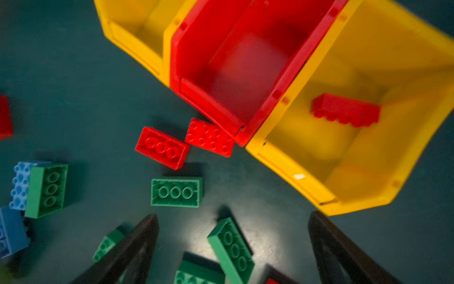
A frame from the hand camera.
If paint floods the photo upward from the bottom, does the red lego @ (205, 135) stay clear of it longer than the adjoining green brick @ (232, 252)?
Yes.
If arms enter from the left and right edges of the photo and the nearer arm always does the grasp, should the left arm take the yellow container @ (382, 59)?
No.
